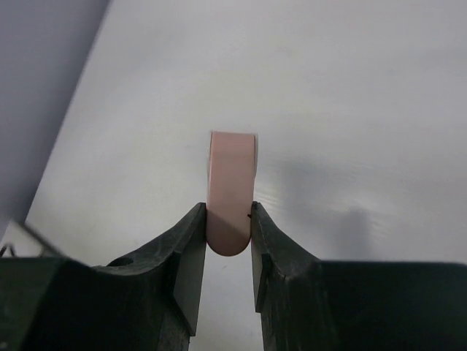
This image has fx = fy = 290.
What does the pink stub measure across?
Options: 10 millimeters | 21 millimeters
21 millimeters
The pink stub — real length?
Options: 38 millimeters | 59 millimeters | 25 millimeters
59 millimeters
